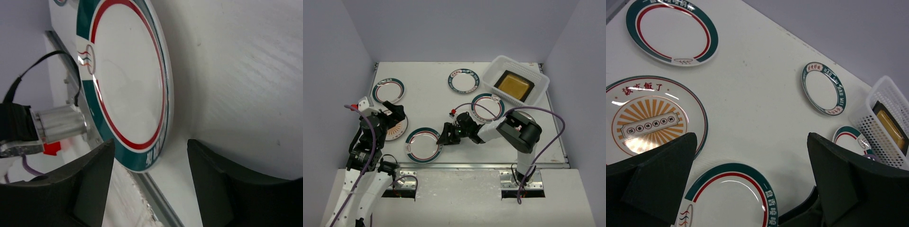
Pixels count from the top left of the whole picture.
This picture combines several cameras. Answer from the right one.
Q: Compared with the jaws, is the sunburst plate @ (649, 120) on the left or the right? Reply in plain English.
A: The sunburst plate @ (649, 120) is positioned to the gripper's left.
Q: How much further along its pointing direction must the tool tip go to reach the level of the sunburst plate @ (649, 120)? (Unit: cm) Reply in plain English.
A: Along where the gripper points, the separation between its tips and the sunburst plate @ (649, 120) is 13.1 cm.
